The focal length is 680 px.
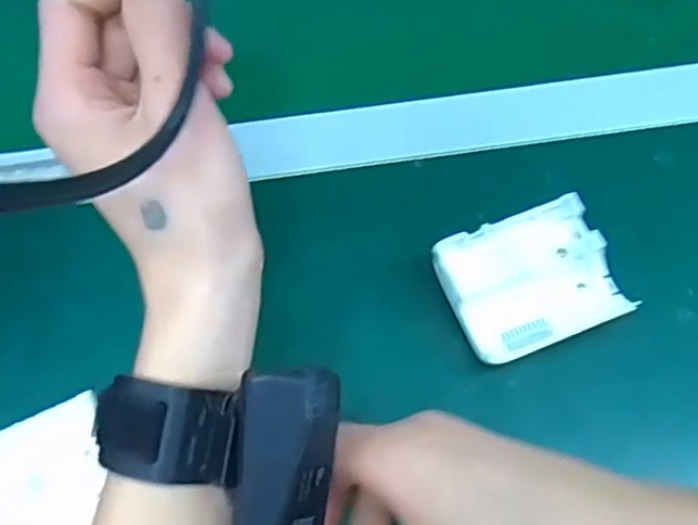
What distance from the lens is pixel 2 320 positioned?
1.355 ft

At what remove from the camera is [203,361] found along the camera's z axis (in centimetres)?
25.6

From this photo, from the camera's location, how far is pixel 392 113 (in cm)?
43.3

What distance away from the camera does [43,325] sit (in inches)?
17.07

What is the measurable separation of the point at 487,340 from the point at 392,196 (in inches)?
3.88

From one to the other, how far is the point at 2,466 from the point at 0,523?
0.98 inches

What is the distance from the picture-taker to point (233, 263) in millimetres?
262

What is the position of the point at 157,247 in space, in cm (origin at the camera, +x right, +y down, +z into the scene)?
(-6.9, -0.5, 24.8)

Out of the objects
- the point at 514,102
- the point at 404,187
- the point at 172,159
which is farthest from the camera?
the point at 514,102

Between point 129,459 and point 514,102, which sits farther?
point 514,102

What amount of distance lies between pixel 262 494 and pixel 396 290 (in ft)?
0.543

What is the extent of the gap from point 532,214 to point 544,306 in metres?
0.049

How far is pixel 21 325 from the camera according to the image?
16.59 inches

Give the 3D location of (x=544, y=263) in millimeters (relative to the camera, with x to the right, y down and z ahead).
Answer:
(103, 0, 359)

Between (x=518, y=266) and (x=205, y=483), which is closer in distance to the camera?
(x=205, y=483)

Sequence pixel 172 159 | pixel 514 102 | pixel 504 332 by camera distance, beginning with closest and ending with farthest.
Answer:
1. pixel 172 159
2. pixel 504 332
3. pixel 514 102

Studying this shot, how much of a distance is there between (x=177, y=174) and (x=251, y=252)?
1.78 inches

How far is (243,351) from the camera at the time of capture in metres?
0.270

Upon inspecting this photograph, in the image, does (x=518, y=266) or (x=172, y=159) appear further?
(x=518, y=266)

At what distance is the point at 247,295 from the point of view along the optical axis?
0.271 meters

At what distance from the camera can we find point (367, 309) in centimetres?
37.5

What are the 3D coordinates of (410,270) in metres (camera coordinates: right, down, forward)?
(0.034, 0.005, 0.385)

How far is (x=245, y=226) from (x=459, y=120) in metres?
0.216
